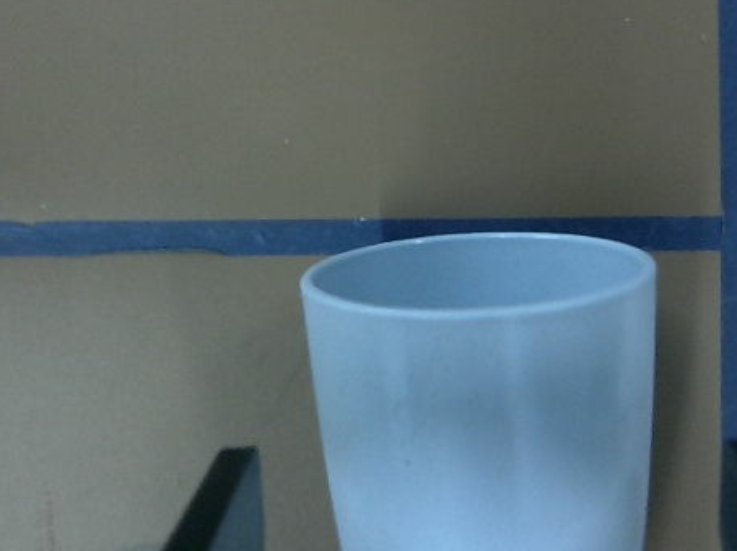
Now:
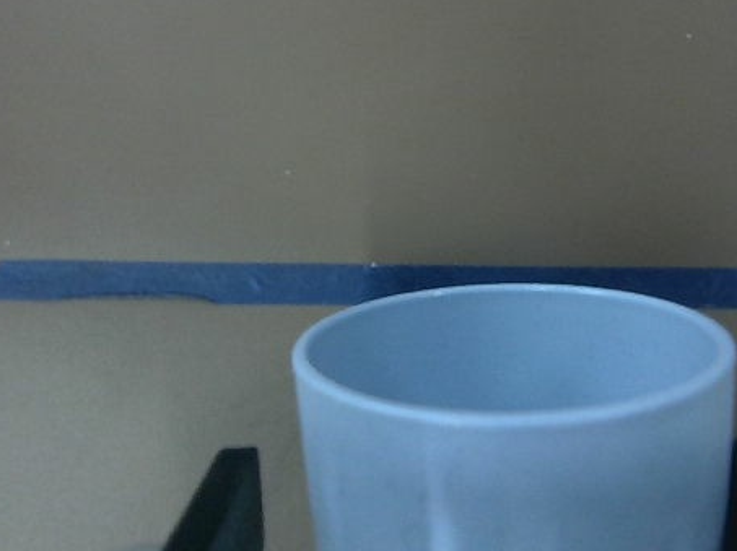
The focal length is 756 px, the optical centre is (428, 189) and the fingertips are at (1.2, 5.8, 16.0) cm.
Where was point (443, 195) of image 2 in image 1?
[421, 159]
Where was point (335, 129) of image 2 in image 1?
[328, 103]
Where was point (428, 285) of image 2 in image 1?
[409, 235]
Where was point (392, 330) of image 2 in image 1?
[379, 271]
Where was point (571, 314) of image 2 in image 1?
[530, 254]
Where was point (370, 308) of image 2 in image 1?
[360, 253]
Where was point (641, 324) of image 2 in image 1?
[586, 258]
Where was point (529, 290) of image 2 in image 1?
[494, 236]
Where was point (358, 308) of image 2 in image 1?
[350, 253]
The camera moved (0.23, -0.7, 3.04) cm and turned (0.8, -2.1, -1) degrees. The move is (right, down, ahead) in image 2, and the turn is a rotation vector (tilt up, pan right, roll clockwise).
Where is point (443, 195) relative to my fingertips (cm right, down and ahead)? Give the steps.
In image 1: (421, 159)
Lens distortion: small
Without the rotation = (421, 159) rotated by (-0.8, 2.1, 1) degrees = (449, 170)
Parallax in y = 170 - 195 = -25 px
Pixels from centre = 170 - 189 = -19 px
Depth = (focal length · move down - pixels from centre · move ahead) / parallax = (756 · (-0.7) - (-19) · 3.04) / (-25) = (-529.2 - (-57.76)) / (-25) = -471.44 / (-25) = 18.9 cm
Right of the camera = (x - centre x) · depth / focal length = (443 - 428) · 18.9 / 756 = 0.4 cm
Down from the camera = (y - centre y) · depth / focal length = (195 - 189) · 18.9 / 756 = 0.1 cm
From the fingertips = (right, down, depth) - fingertips = (0.4, 0.1, 18.9) - (1.2, 5.8, 16.0) = (-0.8, -5.7, 2.9) cm
Between the fingers? no
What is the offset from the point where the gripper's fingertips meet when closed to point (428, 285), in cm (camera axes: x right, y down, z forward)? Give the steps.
In image 1: (409, 235)
Lens distortion: small
Without the rotation = (409, 235) rotated by (-0.8, 2.1, 1) degrees = (436, 245)
Parallax in y = 245 - 285 = -40 px
Pixels from centre = 245 - 189 = 56 px
Depth = (focal length · move down - pixels from centre · move ahead) / parallax = (756 · (-0.7) - 56 · 3.04) / (-40) = (-529.2 - 170.24) / (-40) = -699.44 / (-40) = 17.5 cm
Right of the camera = (x - centre x) · depth / focal length = (428 - 428) · 17.5 / 756 = 0.0 cm
Down from the camera = (y - centre y) · depth / focal length = (285 - 189) · 17.5 / 756 = 2.2 cm
From the fingertips = (right, down, depth) - fingertips = (0.0, 2.2, 17.5) - (1.2, 5.8, 16.0) = (-1.2, -3.6, 1.5) cm
Between the fingers? no
